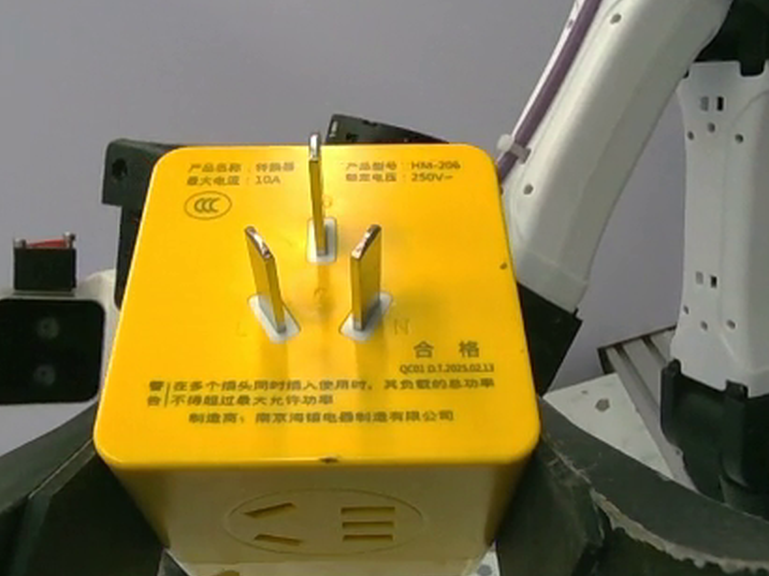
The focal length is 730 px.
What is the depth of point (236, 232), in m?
0.118
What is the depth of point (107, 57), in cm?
68.3
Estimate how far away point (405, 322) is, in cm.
10.7
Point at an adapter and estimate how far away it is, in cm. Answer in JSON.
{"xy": [319, 412], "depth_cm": 9.8}
